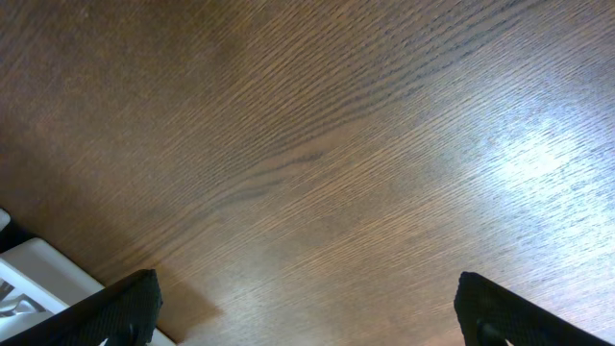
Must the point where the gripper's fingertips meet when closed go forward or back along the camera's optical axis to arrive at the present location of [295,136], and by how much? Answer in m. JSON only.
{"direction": "forward", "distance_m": 0.117}

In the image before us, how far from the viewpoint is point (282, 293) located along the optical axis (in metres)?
0.288

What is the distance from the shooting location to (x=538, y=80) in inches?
7.18

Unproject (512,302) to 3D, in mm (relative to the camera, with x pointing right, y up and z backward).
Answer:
(48, -30, -71)

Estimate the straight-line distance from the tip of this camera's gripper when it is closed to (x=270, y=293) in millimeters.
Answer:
212

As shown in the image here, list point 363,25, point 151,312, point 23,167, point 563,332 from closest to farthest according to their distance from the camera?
point 563,332 → point 151,312 → point 363,25 → point 23,167

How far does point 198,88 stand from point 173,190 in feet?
0.283

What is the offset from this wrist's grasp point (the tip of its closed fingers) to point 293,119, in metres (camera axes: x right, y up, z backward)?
(-0.007, 0.069, -0.111)

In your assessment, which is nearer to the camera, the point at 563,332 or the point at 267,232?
the point at 563,332

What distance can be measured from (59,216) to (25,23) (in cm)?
15.4

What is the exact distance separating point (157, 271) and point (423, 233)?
9.35 inches

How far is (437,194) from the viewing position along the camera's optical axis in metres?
0.225

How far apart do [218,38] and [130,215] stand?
16.5cm

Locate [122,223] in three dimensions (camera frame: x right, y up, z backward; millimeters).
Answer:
(-154, -44, -262)

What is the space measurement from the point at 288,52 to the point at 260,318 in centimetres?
25.1

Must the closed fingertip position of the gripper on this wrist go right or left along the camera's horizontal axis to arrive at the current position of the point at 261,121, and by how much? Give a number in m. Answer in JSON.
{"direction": "left", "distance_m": 0.028}

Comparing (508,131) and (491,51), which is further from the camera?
(508,131)

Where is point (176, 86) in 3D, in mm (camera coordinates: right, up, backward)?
(-83, 55, -201)

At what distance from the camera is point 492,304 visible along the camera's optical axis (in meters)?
0.077

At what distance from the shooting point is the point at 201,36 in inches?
7.29

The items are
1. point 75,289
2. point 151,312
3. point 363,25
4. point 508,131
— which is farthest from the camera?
point 75,289

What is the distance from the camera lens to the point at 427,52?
0.180 meters

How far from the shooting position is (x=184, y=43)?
18.8cm

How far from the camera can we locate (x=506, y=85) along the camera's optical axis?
0.185 meters

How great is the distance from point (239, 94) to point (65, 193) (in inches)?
6.86

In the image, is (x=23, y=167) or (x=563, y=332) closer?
(x=563, y=332)

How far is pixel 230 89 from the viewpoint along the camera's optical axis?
200 millimetres
